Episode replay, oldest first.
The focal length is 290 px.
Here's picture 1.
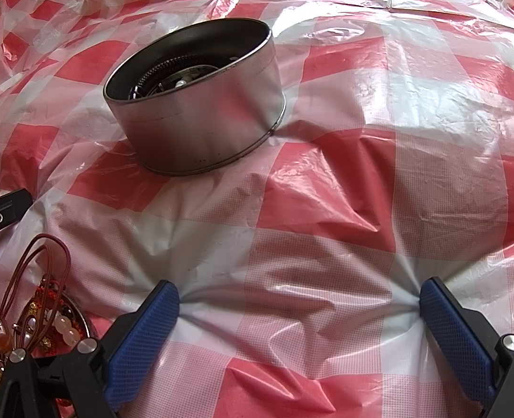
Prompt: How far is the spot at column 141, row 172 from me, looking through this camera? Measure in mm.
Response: Around 149 mm.

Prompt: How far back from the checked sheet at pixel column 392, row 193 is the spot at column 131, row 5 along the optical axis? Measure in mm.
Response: Just about 260 mm.

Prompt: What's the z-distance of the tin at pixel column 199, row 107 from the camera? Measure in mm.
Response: Its depth is about 119 mm.

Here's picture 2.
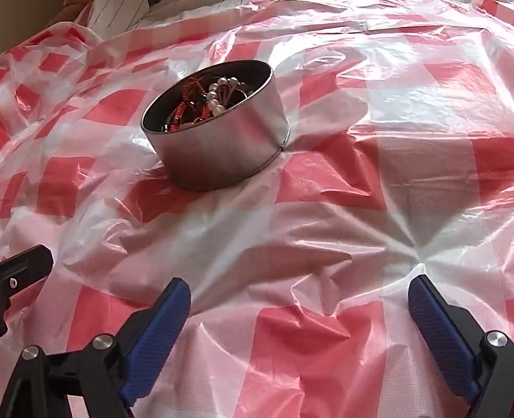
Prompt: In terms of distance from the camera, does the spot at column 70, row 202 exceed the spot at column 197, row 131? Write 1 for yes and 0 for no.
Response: 1

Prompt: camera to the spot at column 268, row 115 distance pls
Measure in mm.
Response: Somewhere near 174 mm.

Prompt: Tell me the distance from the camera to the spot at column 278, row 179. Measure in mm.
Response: About 158 mm from the camera.

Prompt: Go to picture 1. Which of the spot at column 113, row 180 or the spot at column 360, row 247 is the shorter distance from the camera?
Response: Pretty sure it's the spot at column 360, row 247.

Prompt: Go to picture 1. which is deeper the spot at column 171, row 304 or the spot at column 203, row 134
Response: Probably the spot at column 203, row 134.

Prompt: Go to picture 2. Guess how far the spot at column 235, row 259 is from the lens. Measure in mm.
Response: Roughly 133 mm from the viewpoint.

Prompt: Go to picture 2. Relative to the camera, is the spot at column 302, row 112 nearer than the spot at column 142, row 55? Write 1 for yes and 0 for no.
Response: 1

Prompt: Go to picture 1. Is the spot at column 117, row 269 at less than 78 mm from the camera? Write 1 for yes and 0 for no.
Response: 0

